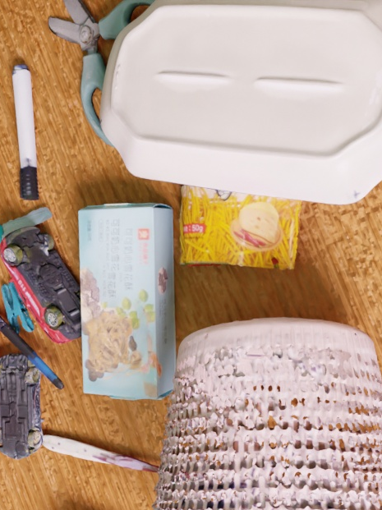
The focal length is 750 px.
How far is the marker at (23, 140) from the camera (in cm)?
73.5
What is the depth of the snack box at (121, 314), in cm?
68.6
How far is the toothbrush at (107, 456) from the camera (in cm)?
72.3
